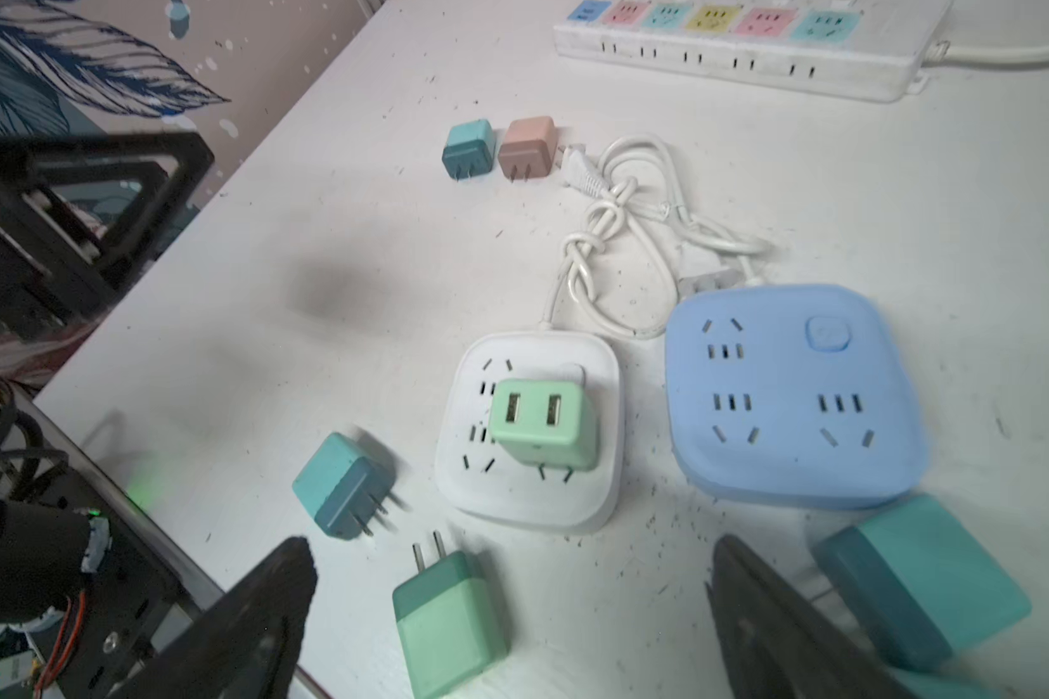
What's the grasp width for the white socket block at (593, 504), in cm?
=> 9.8 centimeters
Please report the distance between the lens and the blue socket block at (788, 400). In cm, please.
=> 19.2 centimeters
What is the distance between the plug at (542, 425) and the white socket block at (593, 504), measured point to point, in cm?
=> 5.2 centimeters
